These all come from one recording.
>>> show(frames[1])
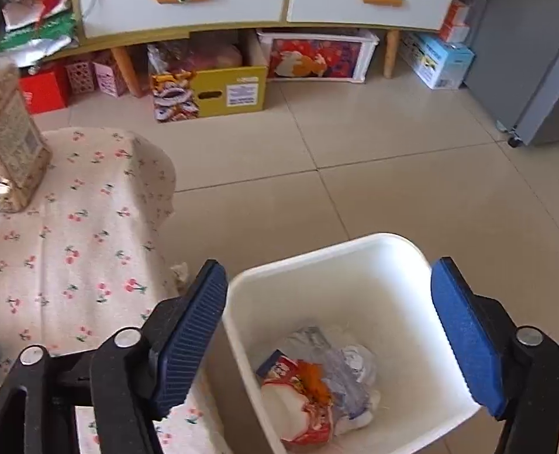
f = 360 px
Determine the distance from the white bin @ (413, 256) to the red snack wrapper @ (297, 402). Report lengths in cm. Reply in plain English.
The distance is about 24.3 cm.
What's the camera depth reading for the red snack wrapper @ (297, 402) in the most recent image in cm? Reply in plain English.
The red snack wrapper @ (297, 402) in the most recent image sits about 43.7 cm away.
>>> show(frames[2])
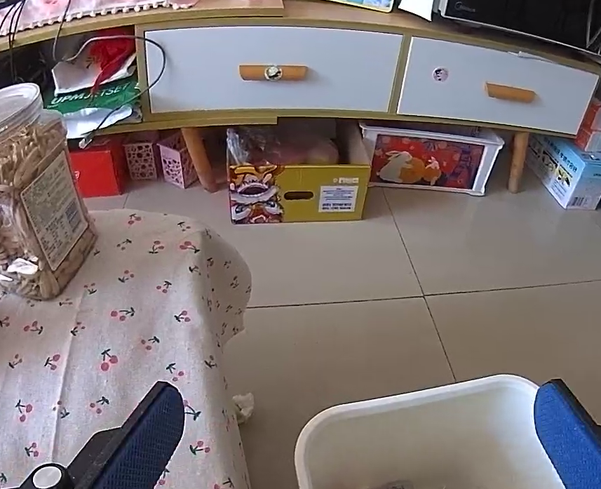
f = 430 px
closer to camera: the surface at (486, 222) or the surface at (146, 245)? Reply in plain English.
The surface at (146, 245).
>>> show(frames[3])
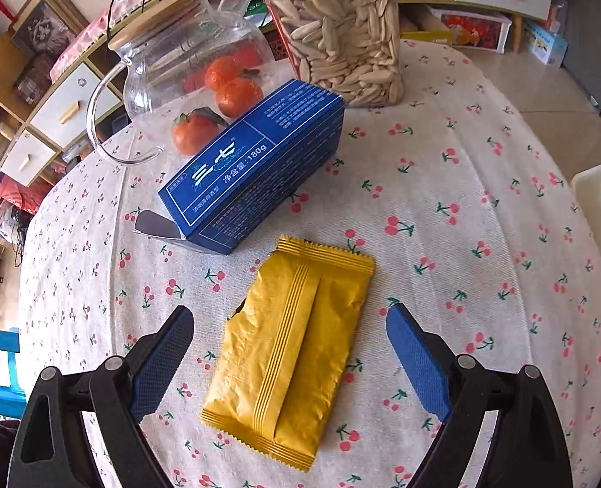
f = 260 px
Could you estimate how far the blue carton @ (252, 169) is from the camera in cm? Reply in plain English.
Close to 12.1 cm.
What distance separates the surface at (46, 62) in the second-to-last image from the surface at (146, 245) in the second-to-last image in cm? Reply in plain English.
Best guess: 79.4 cm.
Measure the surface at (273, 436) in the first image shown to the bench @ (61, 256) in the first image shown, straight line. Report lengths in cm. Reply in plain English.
Around 23.7 cm.
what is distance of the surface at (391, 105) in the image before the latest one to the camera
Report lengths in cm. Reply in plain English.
Maybe 82.1 cm.
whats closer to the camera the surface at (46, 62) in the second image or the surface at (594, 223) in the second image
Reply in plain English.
The surface at (46, 62) in the second image, I think.
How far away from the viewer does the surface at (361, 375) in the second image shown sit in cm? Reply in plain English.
About 63.4 cm from the camera.
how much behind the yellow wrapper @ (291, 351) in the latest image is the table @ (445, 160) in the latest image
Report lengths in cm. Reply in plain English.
Roughly 2.5 cm farther from the camera.
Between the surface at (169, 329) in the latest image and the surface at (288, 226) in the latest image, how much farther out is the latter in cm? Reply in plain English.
About 8.2 cm further away.
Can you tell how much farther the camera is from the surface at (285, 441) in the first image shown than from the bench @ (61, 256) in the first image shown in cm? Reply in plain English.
Close to 17.5 cm.
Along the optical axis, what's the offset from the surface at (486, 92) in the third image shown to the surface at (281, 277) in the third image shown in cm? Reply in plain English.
-2.3 cm.
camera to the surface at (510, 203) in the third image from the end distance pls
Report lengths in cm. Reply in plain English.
The camera is 79.7 cm from the surface at (510, 203) in the third image from the end.
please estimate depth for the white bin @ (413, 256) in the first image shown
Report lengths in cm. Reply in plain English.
Close to 38.3 cm.
